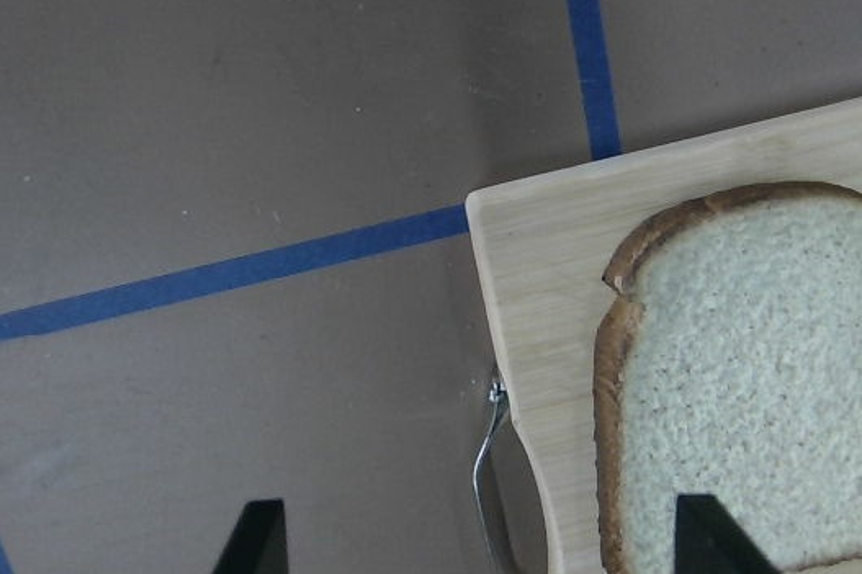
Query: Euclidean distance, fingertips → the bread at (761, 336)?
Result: 12.6 cm
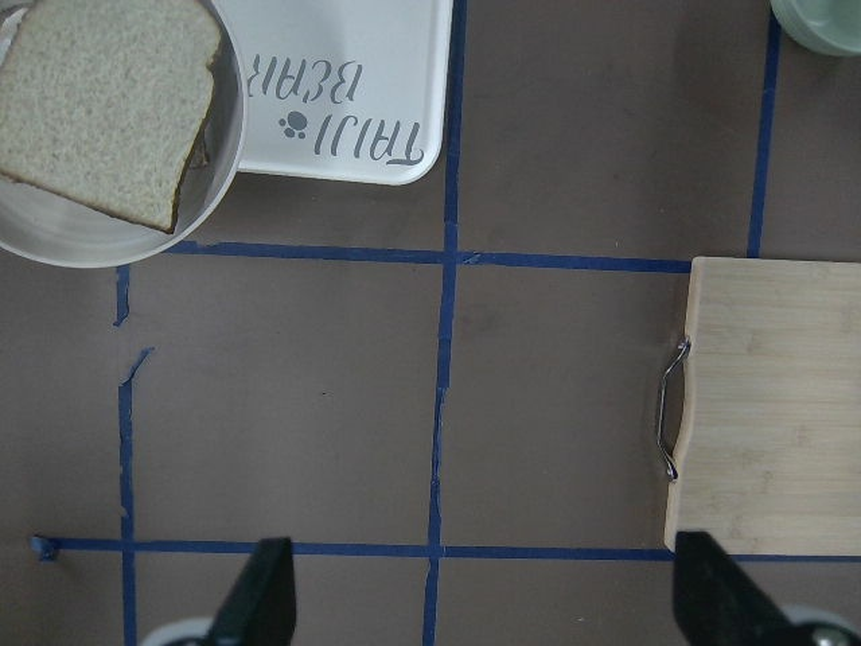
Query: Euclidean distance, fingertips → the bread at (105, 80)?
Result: 32.9 cm
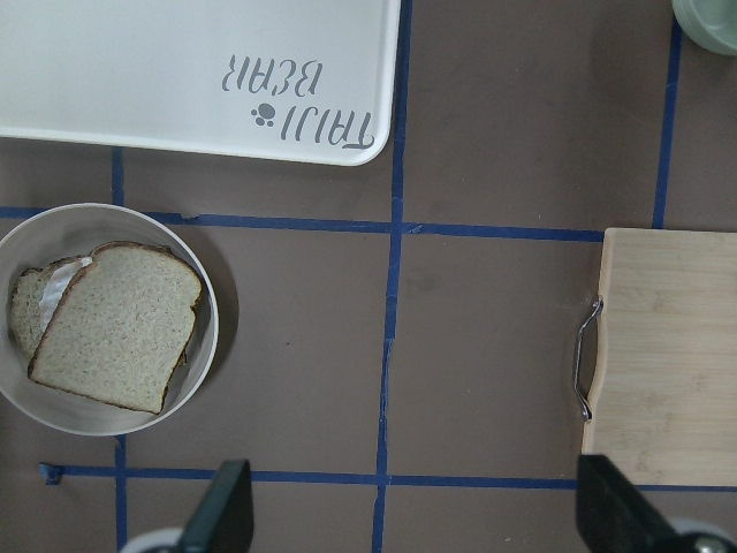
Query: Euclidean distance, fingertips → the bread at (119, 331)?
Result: 36.1 cm
